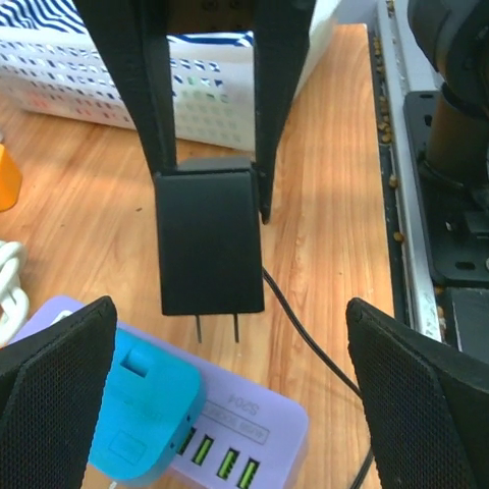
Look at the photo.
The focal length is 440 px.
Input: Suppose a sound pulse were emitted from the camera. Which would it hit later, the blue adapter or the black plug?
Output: the blue adapter
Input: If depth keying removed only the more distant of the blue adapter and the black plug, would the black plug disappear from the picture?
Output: no
